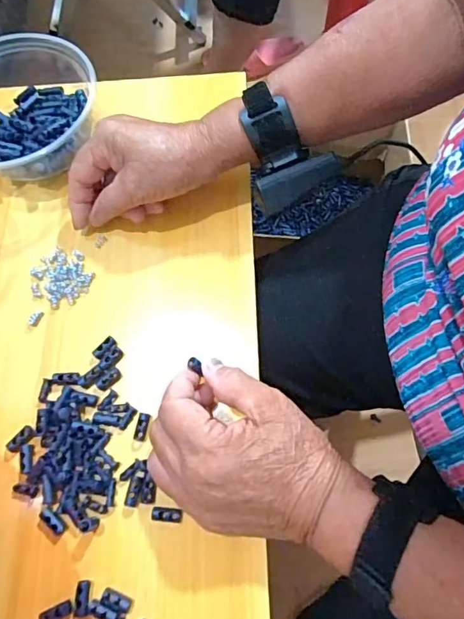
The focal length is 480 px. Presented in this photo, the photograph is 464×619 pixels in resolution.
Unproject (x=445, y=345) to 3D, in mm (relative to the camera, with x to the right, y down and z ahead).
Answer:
(124, 16, 270)

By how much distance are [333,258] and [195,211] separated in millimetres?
122

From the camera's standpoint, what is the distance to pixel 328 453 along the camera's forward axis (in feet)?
0.986

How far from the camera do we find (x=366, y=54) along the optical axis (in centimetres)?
29.4

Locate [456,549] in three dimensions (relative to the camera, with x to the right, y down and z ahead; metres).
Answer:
(0.117, 0.118, 0.256)

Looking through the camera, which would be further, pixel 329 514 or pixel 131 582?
pixel 131 582

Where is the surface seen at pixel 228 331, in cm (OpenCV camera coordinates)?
(0.0, 1.1, 37.9)

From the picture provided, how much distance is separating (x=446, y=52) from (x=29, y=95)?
1.183ft

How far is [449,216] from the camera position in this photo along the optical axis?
0.718ft

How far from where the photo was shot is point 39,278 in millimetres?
396

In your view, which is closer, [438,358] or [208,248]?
[438,358]

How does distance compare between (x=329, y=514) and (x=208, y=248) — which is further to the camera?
(x=208, y=248)

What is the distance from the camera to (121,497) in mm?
349

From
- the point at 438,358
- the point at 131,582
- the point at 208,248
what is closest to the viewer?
the point at 438,358

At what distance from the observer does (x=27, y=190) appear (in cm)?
42.6

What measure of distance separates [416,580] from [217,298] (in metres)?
0.220

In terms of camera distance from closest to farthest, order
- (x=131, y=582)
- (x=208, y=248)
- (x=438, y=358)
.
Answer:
(x=438, y=358), (x=131, y=582), (x=208, y=248)

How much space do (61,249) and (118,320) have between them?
79 mm

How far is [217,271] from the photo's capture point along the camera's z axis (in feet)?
1.273

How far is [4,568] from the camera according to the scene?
1.143ft

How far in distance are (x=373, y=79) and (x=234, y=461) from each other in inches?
10.29

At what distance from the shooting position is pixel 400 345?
0.322 m

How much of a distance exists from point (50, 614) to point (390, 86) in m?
0.404
